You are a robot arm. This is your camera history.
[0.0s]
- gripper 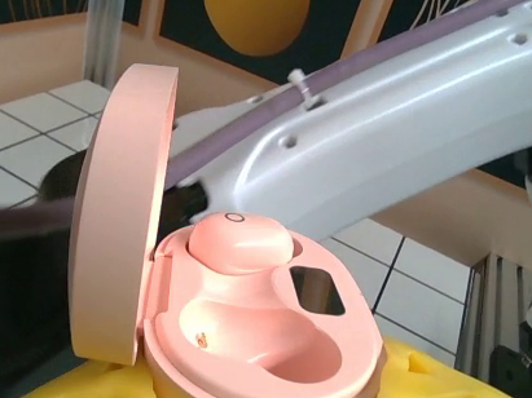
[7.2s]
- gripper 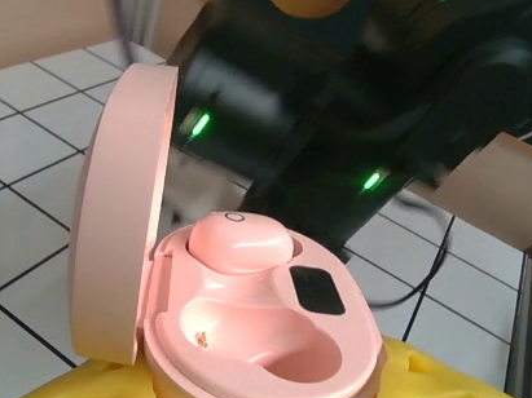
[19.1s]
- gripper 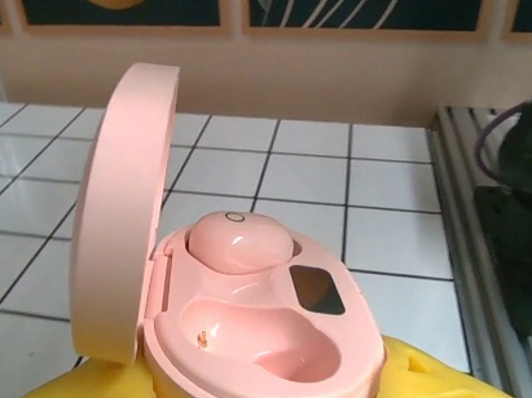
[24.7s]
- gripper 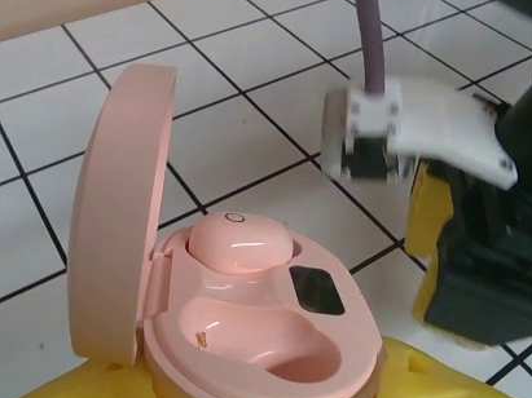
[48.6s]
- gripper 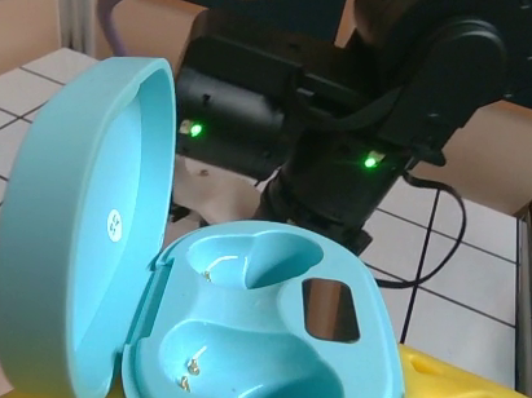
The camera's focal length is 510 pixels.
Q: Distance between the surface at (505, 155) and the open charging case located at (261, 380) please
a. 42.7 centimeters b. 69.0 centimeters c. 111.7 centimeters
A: b. 69.0 centimeters
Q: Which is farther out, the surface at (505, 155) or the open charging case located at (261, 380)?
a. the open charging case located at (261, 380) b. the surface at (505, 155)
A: b. the surface at (505, 155)
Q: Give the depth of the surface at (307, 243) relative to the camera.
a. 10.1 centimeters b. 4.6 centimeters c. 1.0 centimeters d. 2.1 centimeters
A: a. 10.1 centimeters
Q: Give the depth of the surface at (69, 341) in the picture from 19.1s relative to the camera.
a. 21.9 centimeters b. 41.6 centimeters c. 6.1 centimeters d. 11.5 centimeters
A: b. 41.6 centimeters
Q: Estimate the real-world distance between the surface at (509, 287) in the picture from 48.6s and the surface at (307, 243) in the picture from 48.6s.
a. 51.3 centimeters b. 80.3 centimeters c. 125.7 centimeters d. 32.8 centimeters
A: a. 51.3 centimeters
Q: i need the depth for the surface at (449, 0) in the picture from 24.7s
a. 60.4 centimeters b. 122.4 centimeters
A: a. 60.4 centimeters
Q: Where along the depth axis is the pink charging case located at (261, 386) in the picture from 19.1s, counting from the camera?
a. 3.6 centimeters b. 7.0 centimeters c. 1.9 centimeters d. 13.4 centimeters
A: b. 7.0 centimeters
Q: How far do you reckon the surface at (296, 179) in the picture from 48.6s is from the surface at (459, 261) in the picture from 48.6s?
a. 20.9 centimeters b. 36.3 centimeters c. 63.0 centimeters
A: b. 36.3 centimeters
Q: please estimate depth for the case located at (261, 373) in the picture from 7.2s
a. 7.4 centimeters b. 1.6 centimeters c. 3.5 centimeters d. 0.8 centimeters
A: a. 7.4 centimeters
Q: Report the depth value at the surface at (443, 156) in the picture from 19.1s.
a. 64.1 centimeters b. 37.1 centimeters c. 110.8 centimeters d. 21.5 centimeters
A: a. 64.1 centimeters
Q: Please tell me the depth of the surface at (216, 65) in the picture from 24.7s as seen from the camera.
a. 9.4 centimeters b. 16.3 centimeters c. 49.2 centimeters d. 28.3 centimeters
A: c. 49.2 centimeters
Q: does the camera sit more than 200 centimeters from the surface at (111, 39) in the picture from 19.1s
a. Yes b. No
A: b. No
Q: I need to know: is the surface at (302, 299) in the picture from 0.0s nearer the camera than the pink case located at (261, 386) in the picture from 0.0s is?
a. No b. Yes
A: a. No
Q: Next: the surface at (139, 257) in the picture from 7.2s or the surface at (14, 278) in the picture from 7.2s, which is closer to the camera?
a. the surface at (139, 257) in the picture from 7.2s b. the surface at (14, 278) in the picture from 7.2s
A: a. the surface at (139, 257) in the picture from 7.2s
